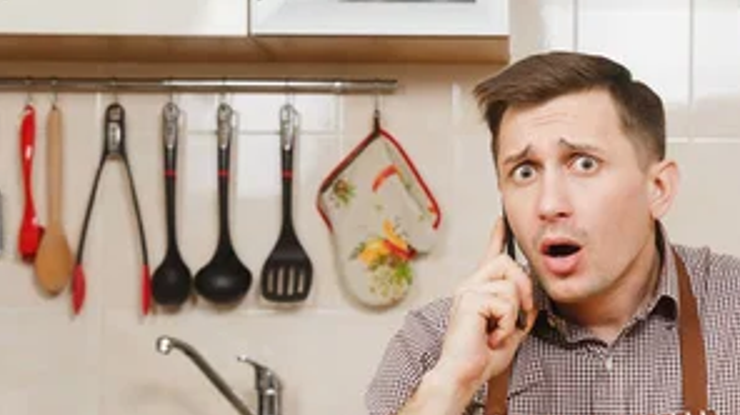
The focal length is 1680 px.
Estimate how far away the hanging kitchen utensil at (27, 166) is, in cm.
353.7
